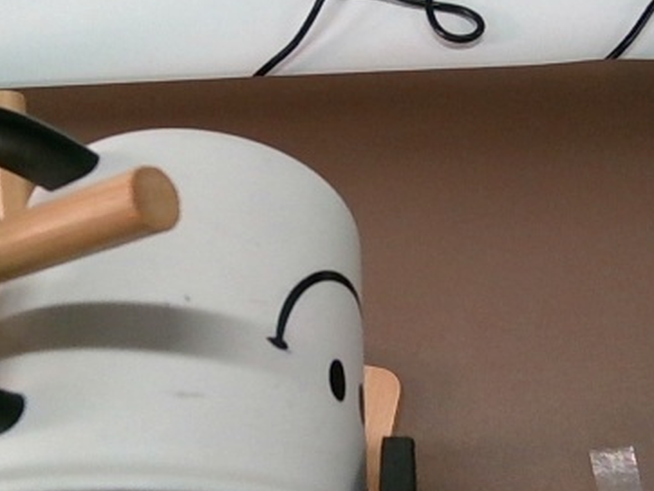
Which is the more distant of the point at column 649, row 443 and the point at column 150, row 123? Tell me briefly.

It's the point at column 150, row 123.

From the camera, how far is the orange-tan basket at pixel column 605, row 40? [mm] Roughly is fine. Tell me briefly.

The camera can't see the orange-tan basket from here.

How far away does the wooden peg at pixel column 28, row 235 sit from the point where this was shot? [mm] Roughly is fine. Tell me briefly.

Somewhere near 105 millimeters.

Let me know the depth of the point at column 542, row 174. [mm] Roughly is fine. Tell me briefly.

Approximately 454 millimeters.

